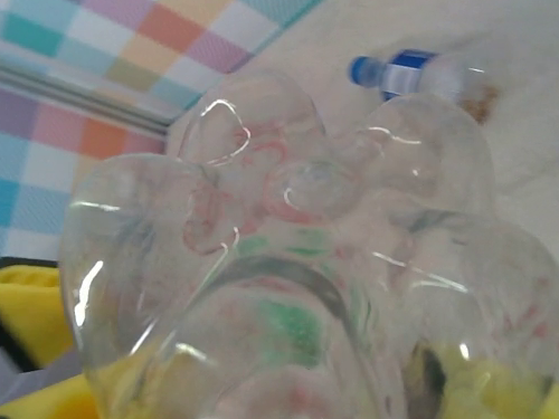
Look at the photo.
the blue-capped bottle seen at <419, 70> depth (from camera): 0.36m
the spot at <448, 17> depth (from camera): 0.42m
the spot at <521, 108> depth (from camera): 0.34m
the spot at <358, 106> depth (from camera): 0.50m
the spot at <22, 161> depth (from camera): 0.83m
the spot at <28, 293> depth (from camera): 0.22m
